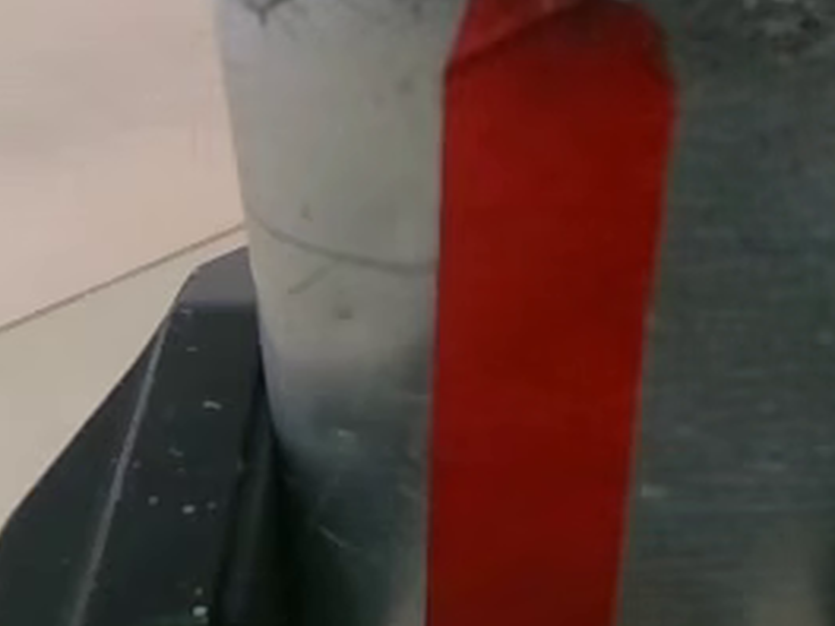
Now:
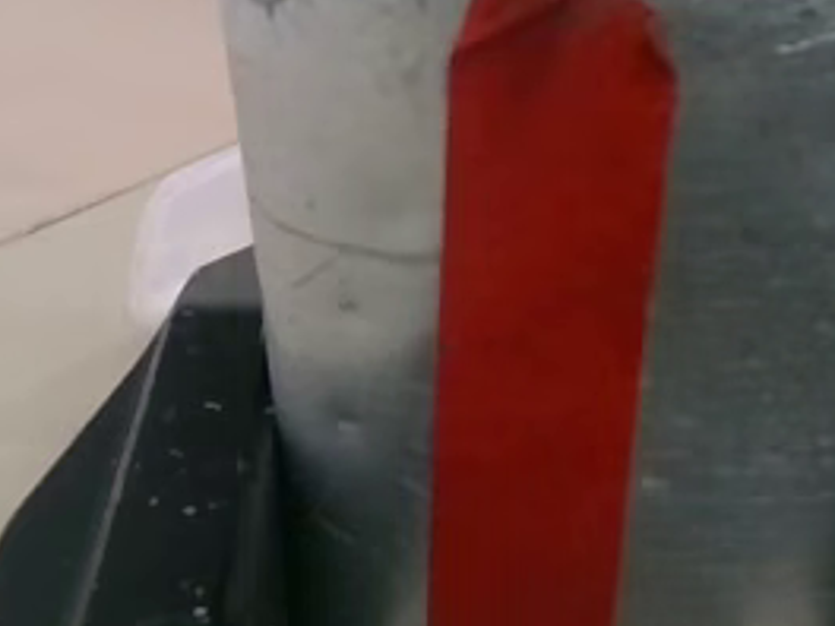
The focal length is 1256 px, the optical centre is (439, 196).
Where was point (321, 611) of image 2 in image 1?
on the gripper
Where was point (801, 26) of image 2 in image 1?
moved
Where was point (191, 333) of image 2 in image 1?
on the gripper
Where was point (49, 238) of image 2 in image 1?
hidden
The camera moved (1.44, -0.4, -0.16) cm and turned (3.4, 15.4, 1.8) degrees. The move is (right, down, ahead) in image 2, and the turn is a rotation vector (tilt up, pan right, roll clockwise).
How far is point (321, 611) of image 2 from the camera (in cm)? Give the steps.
Match in image 1: it moves with the camera, so can't triangulate
Depth by eye ≈ 7.1 cm
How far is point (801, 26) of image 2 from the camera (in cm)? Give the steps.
Match in image 1: it moved, so can't triangulate
Depth by eye ≈ 5.6 cm
